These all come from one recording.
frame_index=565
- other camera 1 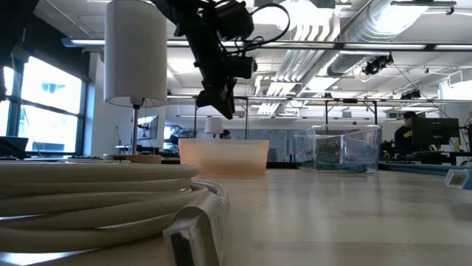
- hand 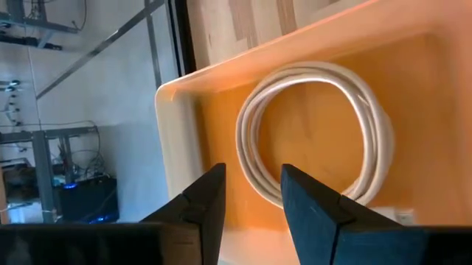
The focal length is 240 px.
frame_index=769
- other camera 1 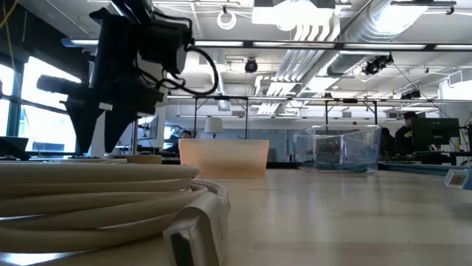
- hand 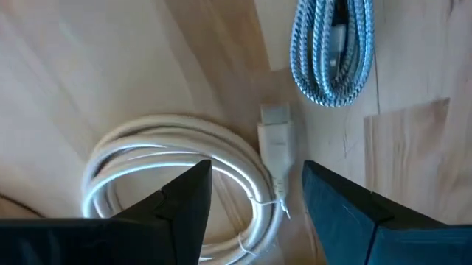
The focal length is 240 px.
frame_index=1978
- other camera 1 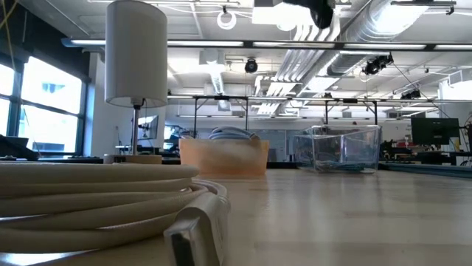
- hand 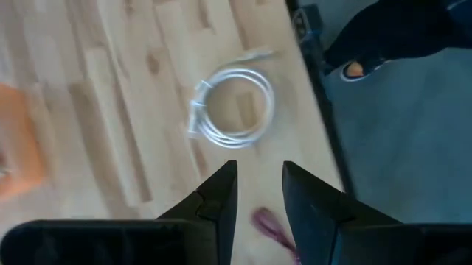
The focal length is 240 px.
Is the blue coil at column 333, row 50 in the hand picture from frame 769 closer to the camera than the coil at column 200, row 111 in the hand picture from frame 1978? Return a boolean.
True

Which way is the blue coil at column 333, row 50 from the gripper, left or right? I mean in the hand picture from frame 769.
Right

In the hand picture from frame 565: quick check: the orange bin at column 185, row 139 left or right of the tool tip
Left

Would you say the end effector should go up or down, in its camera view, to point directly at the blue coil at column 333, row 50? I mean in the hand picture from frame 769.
Up

